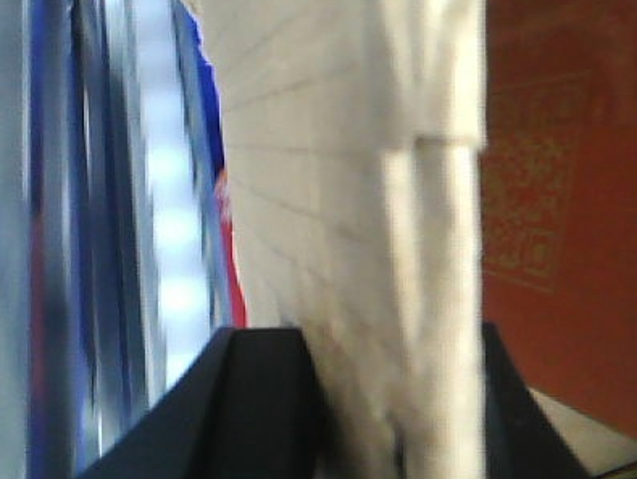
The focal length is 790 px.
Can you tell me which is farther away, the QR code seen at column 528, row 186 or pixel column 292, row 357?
The farther one is the QR code seen at column 528, row 186.
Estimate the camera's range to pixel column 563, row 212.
I'd estimate 22.6 centimeters.
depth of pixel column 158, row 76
Roughly 40.4 centimeters.
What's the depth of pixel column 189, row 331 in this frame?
That's 36.6 centimeters.
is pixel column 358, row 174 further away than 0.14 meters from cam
no
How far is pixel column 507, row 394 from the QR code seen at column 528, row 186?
Around 17.1 centimeters, point to point.
